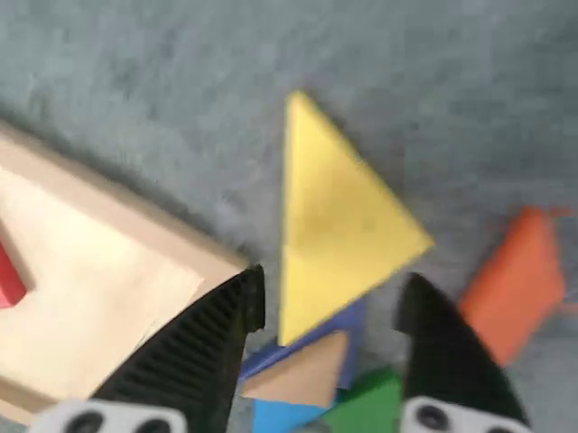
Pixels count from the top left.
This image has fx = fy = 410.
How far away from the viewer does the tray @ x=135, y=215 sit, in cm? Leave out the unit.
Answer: 13.8
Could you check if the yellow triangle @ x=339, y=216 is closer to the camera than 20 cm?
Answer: yes
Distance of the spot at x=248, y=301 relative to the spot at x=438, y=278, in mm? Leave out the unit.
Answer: 84
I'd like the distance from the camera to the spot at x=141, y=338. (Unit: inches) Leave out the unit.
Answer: 6.6
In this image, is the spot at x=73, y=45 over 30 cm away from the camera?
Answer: no
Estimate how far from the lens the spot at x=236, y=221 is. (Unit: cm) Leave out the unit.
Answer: 15.0
